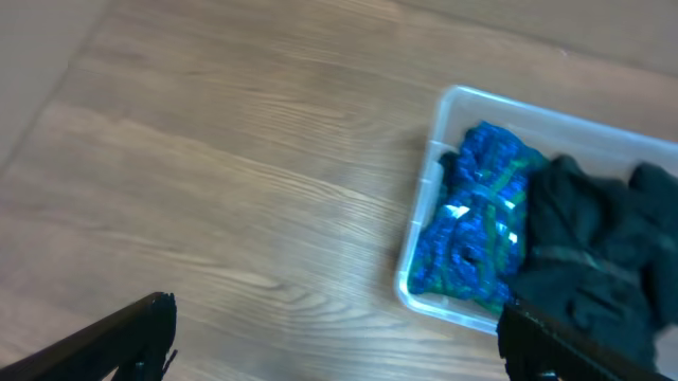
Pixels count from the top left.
[request] The container at x=422, y=212: still ahead of the fingertips after they advance 10 centimeters in the direction they face?
[reply] Yes.
[request] The container at x=422, y=212 - right of the hand or not?
[reply] Yes.
